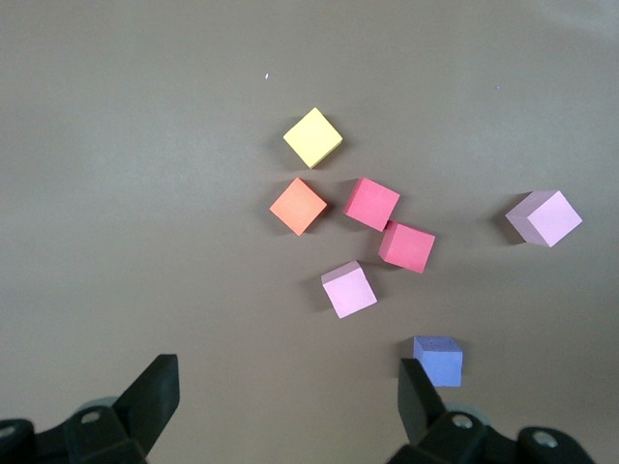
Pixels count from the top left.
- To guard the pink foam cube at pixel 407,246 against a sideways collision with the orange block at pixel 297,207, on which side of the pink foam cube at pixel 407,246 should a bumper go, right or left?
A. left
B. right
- A
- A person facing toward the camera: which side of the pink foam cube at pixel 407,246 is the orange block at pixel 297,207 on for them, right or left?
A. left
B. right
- B
